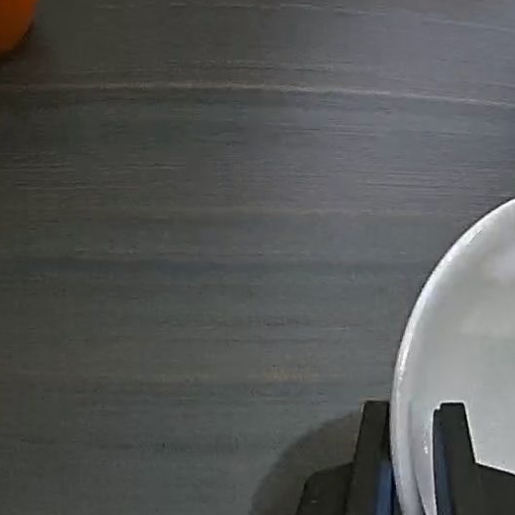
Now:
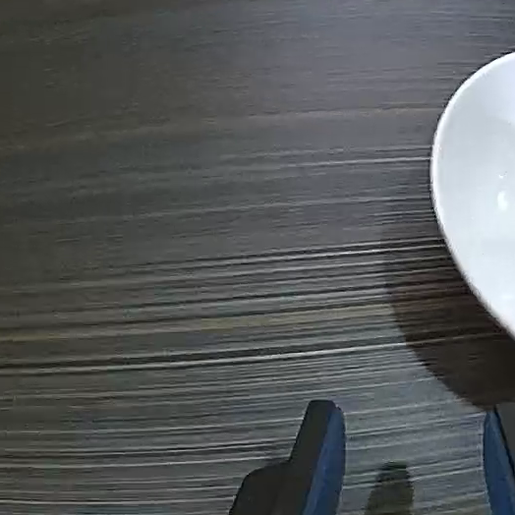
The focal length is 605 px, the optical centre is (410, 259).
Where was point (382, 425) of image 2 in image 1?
out of view
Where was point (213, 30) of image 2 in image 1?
[393, 135]
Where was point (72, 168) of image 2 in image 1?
[289, 232]
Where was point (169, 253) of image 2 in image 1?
[386, 309]
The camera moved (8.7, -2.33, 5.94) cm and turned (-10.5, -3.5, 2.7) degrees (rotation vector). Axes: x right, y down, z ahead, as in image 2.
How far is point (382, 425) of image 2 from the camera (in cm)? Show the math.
In image 1: out of view, so can't triangulate
Depth ≈ 18.6 cm
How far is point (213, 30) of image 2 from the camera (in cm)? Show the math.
In image 1: (393, 135)
Lens distortion: too large to triangulate
Depth ≈ 22.9 cm
